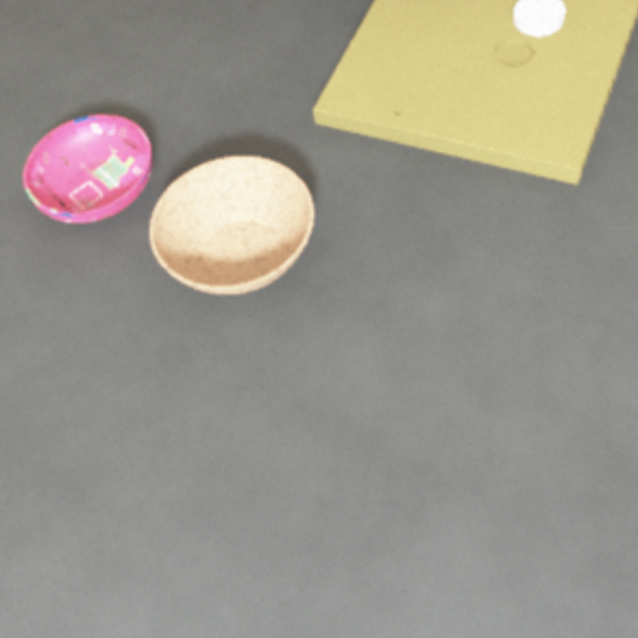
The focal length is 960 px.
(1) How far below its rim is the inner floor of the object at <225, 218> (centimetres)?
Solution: 3.9
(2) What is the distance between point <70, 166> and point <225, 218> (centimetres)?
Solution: 14.2
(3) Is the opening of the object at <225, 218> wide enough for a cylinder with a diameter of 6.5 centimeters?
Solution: Yes
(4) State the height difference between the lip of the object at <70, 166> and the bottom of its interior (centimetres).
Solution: 2.6
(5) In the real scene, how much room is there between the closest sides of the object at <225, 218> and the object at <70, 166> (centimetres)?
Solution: 3.7
